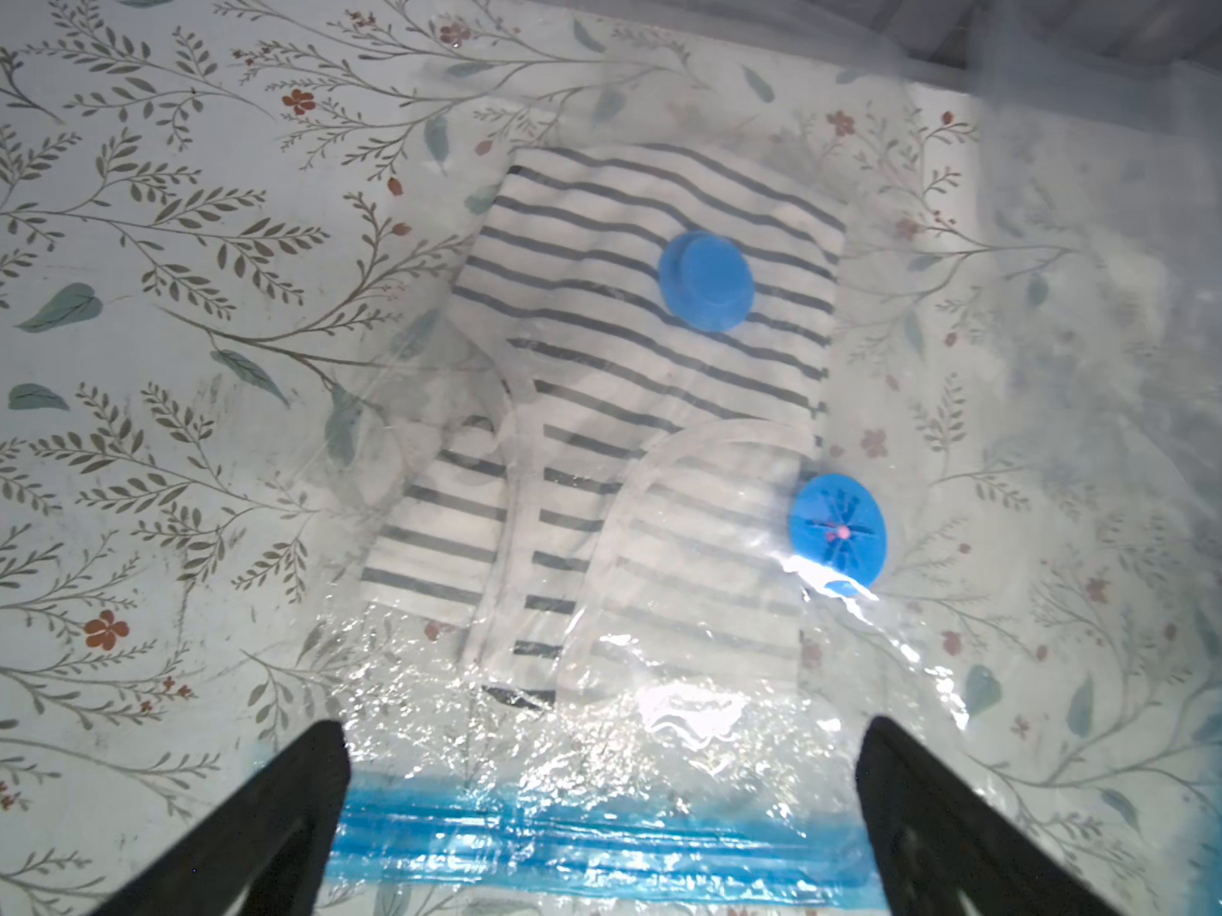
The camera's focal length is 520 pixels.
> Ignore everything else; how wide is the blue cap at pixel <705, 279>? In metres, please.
0.048 metres
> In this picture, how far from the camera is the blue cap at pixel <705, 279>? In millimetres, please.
275 millimetres
